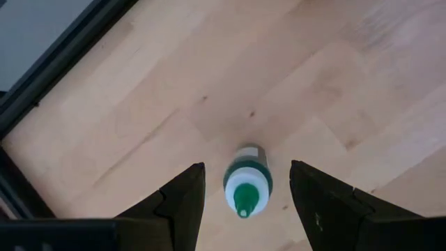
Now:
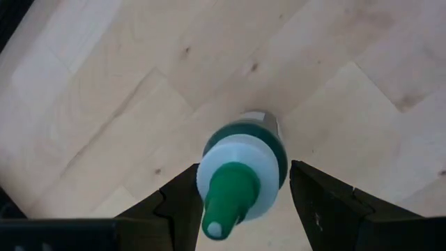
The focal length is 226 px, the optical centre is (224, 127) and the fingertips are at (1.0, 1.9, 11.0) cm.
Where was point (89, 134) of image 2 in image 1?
[121, 154]
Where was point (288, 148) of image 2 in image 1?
[273, 172]
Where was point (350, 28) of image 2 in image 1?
[315, 95]
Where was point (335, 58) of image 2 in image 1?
[305, 113]
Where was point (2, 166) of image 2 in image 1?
[40, 175]
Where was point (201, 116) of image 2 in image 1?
[211, 145]
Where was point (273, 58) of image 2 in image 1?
[265, 109]
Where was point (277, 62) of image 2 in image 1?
[268, 112]
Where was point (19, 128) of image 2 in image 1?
[60, 146]
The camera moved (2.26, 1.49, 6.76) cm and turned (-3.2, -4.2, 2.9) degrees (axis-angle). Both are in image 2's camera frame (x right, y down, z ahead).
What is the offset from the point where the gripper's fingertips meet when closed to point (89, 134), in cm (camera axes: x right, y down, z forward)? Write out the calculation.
Match in image 1: (121, 154)
Lens distortion: small
With the camera's turn undone = (121, 154) rotated by (3.2, 4.2, -2.9) degrees = (142, 145)
Shift in x = 142 - 89 = 53 px
Pixels from centre = 142 - 224 = -82 px
Depth = (focal length * move right - pixels from centre * move ahead) / shift = (226 * 2.26 - (-82) * 6.76) / 53 = (510.76 - (-554.32)) / 53 = 1065.08 / 53 = 20.1 cm
Right of the camera ≈ -12.2 cm
Down from the camera ≈ 0.6 cm
Offset = (right, down, depth) - fingertips = (-12.2, 0.6, 20.1) - (1.0, 1.9, 11.0) = (-13.2, -1.3, 9.1) cm
Would closing now pinch that exact spot? no
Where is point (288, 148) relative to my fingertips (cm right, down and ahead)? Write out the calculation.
Match in image 1: (273, 172)
Lens distortion: small
With the camera's turn undone = (273, 172) rotated by (3.2, 4.2, -2.9) degrees = (292, 157)
Shift in y = 157 - 148 = 9 px, too small to triangulate
Depth ≈ 16.6 cm
Right of the camera = (x - centre x) * depth / focal length = (288 - 224) * 16.6 / 226 = 4.7 cm
Down from the camera = (y - centre y) * depth / focal length = (148 - 127) * 16.6 / 226 = 1.5 cm
Offset = (right, down, depth) - fingertips = (4.7, 1.5, 16.6) - (1.0, 1.9, 11.0) = (3.7, -0.4, 5.6) cm
Would closing now pinch that exact spot? no
